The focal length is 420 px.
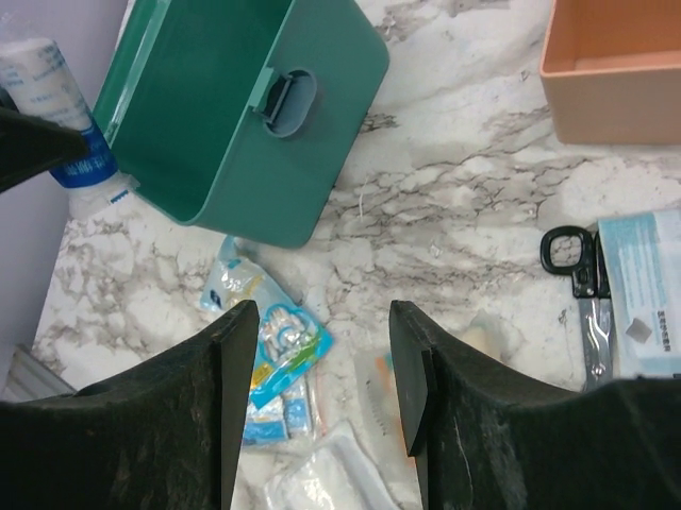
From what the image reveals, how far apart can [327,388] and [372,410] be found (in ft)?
0.157

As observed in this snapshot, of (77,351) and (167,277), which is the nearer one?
(167,277)

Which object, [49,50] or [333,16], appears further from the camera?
[333,16]

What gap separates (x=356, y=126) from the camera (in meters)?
0.370

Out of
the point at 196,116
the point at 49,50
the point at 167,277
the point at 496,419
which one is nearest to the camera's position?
the point at 496,419

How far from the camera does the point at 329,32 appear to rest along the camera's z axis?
0.299m

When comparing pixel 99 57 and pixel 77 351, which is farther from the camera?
pixel 99 57

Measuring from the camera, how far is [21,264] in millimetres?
649

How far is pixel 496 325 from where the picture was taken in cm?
28.8

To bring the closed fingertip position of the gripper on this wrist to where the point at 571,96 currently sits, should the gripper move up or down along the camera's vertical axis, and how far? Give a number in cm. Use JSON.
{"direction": "up", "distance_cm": 10.5}

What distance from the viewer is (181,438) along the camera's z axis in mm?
75

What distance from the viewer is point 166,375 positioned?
8.2 cm

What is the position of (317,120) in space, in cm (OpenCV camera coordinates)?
(-1.9, -10.6, 32.6)

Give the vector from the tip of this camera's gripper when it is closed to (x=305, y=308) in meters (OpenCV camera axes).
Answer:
(-0.026, 0.028, 0.228)

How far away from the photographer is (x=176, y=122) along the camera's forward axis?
1.307ft

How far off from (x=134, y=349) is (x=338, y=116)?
37.3 cm

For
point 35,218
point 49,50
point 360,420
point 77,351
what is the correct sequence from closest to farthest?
1. point 49,50
2. point 360,420
3. point 77,351
4. point 35,218

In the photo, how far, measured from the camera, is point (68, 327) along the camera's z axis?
0.598 meters

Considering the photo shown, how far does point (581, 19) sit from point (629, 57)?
1.96 inches

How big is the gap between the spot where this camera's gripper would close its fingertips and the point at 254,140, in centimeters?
17.9

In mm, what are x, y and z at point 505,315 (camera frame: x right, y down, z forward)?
(112, 40, 286)

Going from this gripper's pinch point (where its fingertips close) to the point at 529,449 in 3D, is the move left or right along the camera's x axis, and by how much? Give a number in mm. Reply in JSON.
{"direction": "right", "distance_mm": 30}

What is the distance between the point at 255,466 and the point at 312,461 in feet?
0.259

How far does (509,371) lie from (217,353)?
0.210ft

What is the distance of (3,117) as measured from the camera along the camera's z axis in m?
0.205

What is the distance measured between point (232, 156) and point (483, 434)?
258 mm

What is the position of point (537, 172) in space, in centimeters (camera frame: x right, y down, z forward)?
(13.6, -5.9, 29.0)
